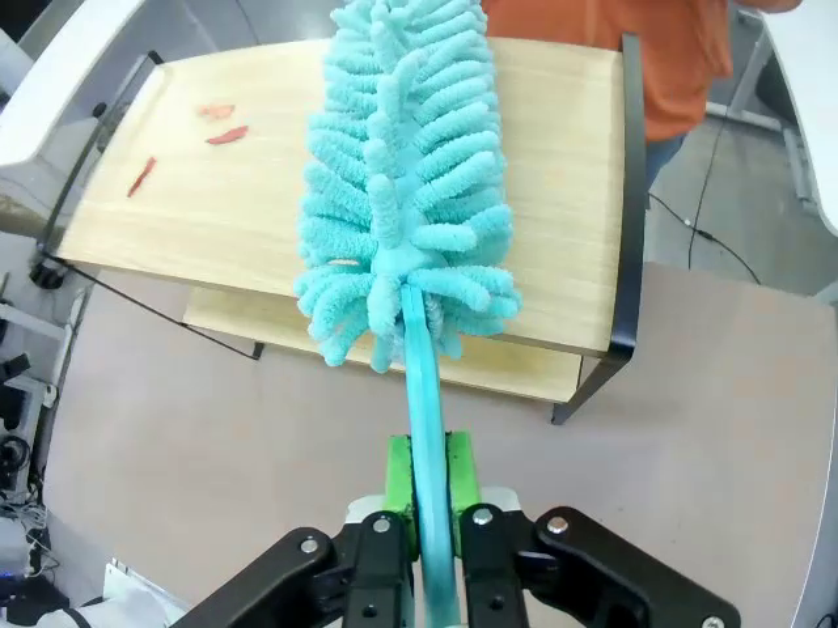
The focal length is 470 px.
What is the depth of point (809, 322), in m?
0.478
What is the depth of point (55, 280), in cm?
205.7
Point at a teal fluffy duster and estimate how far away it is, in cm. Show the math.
Pixel: (406, 203)
Endpoints: (308, 191), (501, 172)
Apparent size = sqrt((501 - 308)**2 + (191 - 172)**2) = 194 px
True size ~ 7.1 cm
Depth = focal length * true size / apparent size = 470 * 7.1 / 194 = 17.2 cm
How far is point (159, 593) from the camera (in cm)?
67.2
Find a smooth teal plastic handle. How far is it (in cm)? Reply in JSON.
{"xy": [420, 356], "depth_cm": 15.0}
